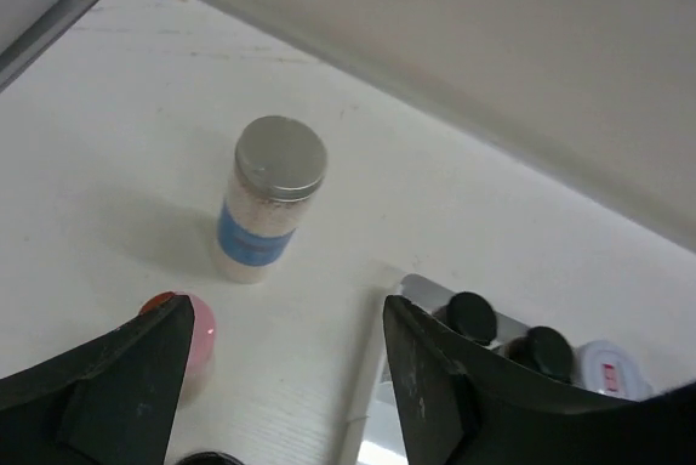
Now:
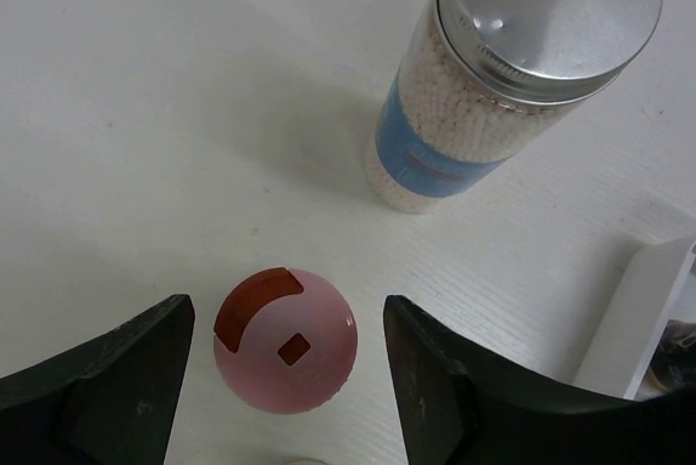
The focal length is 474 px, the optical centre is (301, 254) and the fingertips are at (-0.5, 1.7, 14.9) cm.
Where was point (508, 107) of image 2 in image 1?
[277, 204]
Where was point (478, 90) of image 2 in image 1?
[261, 197]
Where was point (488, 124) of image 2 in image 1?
[270, 214]
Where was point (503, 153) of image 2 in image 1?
[284, 230]
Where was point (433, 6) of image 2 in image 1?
[235, 162]
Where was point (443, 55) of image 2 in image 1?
[243, 184]
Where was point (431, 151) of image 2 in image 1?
[247, 233]
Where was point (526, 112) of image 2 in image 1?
[286, 206]
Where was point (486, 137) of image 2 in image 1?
[271, 221]
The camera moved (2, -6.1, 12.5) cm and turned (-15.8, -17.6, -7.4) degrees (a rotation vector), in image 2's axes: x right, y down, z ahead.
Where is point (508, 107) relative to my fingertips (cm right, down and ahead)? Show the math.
Same point in image 1: (277, 204)
Lens distortion: small
Without the rotation = (277, 204) rotated by (15.8, 17.6, 7.4) degrees = (446, 66)
Disparity in x = 446 - 508 = -62 px
Pixels from centre = 446 - 301 = 145 px
Depth = (focal length * move right - pixels from centre * move ahead) / disparity = (474 * 2 - 145 * 12.5) / (-62) = (948 - 1812.5) / (-62) = -864.5 / (-62) = 13.9 cm
Right of the camera = (x - centre x) * depth / focal length = (508 - 301) * 13.9 / 474 = 6.1 cm
Down from the camera = (y - centre y) * depth / focal length = (107 - 254) * 13.9 / 474 = -4.3 cm
Offset = (right, down, depth) - fingertips = (6.1, -4.3, 13.9) - (-0.5, 1.7, 14.9) = (6.6, -6.0, -1.0) cm
Would closing now pinch that exact spot? no
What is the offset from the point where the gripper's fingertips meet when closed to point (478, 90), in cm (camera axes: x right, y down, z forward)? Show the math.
Same point in image 1: (261, 197)
Lens distortion: small
Without the rotation = (261, 197) rotated by (15.8, 17.6, 7.4) degrees = (430, 57)
Disparity in x = 430 - 478 = -48 px
Pixels from centre = 430 - 301 = 129 px
Depth = (focal length * move right - pixels from centre * move ahead) / disparity = (474 * 2 - 129 * 12.5) / (-48) = (948 - 1612.5) / (-48) = -664.5 / (-48) = 13.8 cm
Right of the camera = (x - centre x) * depth / focal length = (478 - 301) * 13.8 / 474 = 5.2 cm
Down from the camera = (y - centre y) * depth / focal length = (90 - 254) * 13.8 / 474 = -4.8 cm
Offset = (right, down, depth) - fingertips = (5.2, -4.8, 13.8) - (-0.5, 1.7, 14.9) = (5.7, -6.5, -1.1) cm
Would closing now pinch that exact spot? no
